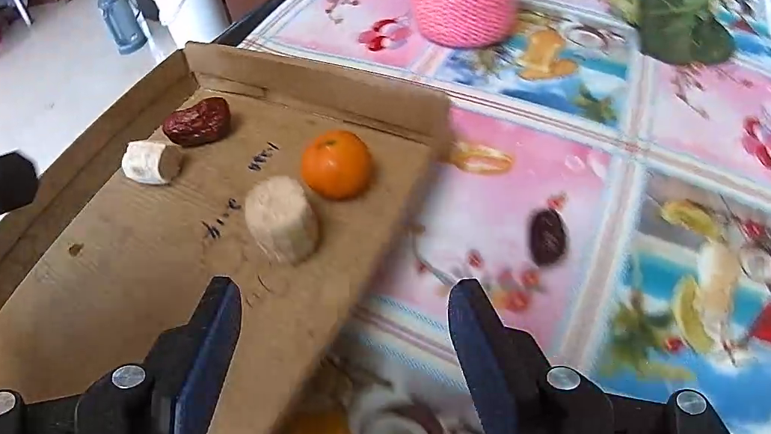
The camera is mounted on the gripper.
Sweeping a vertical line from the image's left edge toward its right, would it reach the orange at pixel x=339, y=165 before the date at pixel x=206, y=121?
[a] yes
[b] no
[b] no
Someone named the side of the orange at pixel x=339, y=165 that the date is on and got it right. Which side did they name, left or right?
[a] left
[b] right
[a] left
